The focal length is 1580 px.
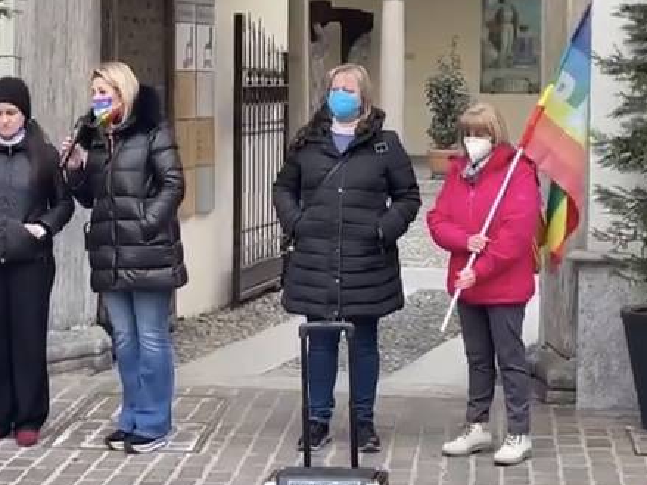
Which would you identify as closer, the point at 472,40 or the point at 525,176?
the point at 525,176

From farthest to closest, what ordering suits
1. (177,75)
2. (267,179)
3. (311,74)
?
(311,74)
(267,179)
(177,75)

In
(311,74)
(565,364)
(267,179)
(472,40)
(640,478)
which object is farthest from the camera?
(472,40)

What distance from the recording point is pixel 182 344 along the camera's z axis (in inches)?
390

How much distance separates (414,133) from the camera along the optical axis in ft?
80.3

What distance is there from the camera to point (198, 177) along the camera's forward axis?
1082 cm

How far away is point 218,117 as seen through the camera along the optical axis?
1125 centimetres

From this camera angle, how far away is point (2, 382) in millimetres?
7075

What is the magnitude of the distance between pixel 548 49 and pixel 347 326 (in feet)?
11.9

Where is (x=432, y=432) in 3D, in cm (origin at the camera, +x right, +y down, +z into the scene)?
(50, 88, 728)

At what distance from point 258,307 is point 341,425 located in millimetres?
4252

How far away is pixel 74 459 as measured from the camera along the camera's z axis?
6797 millimetres

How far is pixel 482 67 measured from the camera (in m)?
24.7

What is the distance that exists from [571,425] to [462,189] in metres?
1.39

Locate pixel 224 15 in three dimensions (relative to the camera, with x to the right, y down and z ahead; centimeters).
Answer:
(-72, -165, 1146)

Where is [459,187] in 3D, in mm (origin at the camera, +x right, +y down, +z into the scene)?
(575, -231, 6691)

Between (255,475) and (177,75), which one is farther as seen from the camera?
(177,75)

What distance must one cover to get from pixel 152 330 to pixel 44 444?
0.75 m

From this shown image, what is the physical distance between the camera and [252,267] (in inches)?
471

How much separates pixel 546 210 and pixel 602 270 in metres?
0.50

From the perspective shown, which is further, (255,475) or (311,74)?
(311,74)

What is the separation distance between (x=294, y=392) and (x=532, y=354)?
49.6 inches

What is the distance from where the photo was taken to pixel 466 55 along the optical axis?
24795mm
